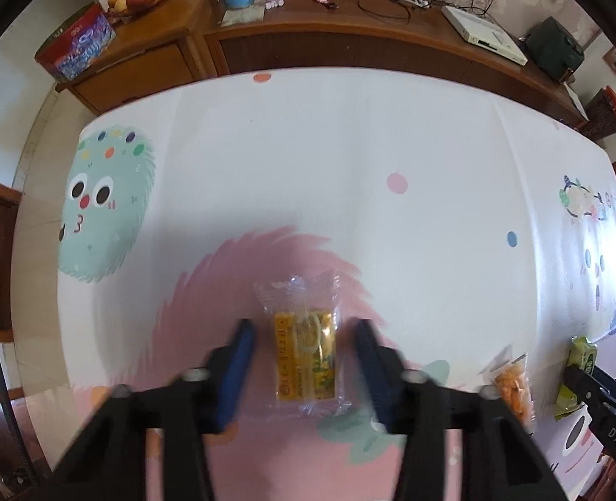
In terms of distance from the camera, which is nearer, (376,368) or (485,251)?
(376,368)

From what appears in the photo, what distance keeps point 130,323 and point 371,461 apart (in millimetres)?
164

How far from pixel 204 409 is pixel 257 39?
88.7 cm

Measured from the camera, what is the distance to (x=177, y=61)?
515 millimetres

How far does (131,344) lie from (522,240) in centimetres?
25.9

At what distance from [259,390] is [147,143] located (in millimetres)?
168

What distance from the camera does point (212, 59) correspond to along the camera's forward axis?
62.6cm

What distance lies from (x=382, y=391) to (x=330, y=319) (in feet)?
0.134

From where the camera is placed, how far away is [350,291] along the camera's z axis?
12.8 centimetres

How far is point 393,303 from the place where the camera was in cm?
12.7

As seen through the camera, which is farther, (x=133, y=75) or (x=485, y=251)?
(x=133, y=75)

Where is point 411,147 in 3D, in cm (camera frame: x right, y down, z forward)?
(6.3, -6.3, 14.2)

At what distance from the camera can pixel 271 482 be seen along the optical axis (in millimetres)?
109

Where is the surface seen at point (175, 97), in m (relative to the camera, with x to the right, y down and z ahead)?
(-0.094, -0.111, 0.147)

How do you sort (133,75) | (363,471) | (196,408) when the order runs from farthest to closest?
1. (133,75)
2. (363,471)
3. (196,408)

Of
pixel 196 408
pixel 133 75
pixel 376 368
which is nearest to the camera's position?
pixel 196 408

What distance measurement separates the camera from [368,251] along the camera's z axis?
0.131 metres

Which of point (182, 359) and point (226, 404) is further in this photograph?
point (182, 359)

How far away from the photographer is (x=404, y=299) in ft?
0.419

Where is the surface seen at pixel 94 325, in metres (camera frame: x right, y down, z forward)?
(-0.138, 0.047, 0.121)

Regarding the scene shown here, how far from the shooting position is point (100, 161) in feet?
0.456

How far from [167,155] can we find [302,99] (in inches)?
3.60

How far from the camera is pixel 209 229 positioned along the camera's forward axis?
0.432 ft
